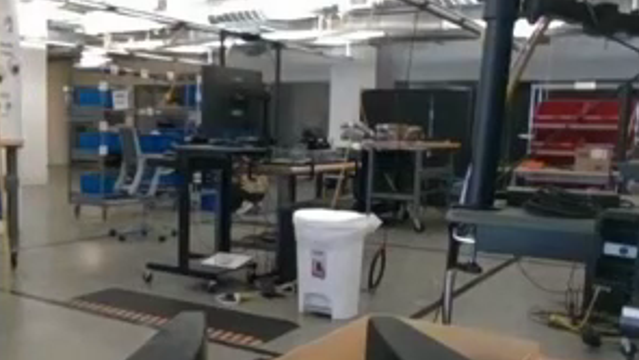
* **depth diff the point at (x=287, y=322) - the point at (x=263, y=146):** -1.02 m
